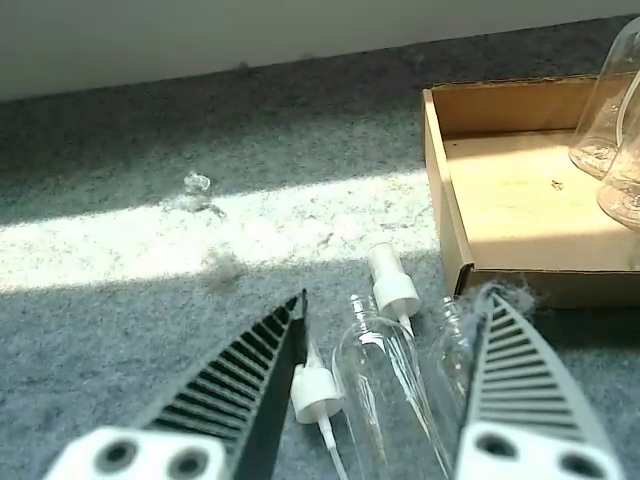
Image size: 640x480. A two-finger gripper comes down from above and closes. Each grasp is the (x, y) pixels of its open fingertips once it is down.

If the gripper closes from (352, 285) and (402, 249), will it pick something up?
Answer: Yes

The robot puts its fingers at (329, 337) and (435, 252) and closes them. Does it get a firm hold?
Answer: No

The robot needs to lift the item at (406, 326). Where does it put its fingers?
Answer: [[376, 236], [414, 360]]

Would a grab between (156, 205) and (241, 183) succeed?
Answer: Yes

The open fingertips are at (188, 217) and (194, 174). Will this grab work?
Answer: Yes

